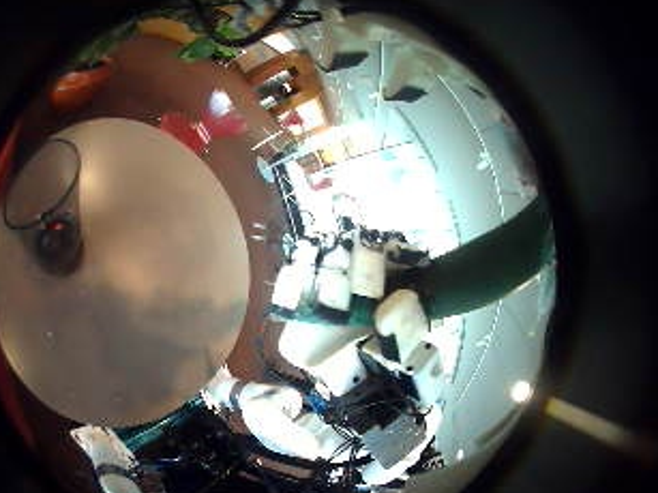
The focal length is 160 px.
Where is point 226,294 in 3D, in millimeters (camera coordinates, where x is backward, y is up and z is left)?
(-434, -155, 331)

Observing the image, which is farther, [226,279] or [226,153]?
[226,153]

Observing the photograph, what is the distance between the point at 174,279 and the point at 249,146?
11.008 feet

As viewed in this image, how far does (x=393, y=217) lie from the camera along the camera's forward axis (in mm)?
3957

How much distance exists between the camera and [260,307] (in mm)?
1676

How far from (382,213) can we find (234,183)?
3336 millimetres

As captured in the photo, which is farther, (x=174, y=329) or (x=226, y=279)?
(x=226, y=279)

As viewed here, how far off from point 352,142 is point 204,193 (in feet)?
17.94

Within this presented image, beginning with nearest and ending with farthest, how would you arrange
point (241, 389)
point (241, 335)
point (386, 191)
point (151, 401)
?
1. point (151, 401)
2. point (241, 389)
3. point (241, 335)
4. point (386, 191)

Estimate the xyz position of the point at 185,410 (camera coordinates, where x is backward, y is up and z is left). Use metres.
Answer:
(-0.173, -0.478, 0.365)

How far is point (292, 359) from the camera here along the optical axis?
116 millimetres

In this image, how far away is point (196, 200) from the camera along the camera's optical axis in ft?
1.35

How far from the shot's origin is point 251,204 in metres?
2.13

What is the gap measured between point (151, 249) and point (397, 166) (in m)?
4.93

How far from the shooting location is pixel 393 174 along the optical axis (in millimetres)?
4105

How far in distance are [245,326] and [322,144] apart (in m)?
5.59

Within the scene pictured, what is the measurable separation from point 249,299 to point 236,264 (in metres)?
1.24

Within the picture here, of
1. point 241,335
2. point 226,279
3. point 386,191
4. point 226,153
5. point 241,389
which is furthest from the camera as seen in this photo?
point 386,191

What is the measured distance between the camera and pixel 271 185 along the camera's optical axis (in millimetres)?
3032

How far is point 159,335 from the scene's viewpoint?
185mm

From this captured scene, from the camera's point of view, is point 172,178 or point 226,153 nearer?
point 172,178

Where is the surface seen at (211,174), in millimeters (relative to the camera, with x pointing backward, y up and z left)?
(-508, 316, 438)

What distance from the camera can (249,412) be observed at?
0.670ft
